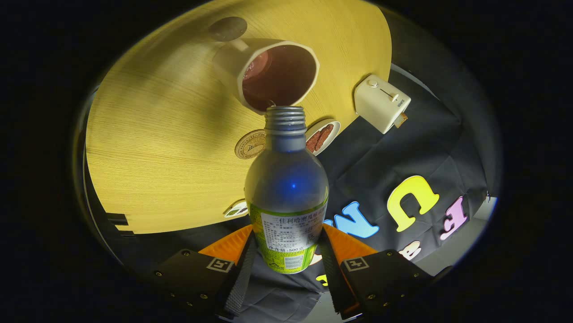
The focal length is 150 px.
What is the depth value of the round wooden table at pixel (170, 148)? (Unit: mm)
196
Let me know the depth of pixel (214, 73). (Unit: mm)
153
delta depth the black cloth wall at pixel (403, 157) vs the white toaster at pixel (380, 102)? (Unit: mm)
252
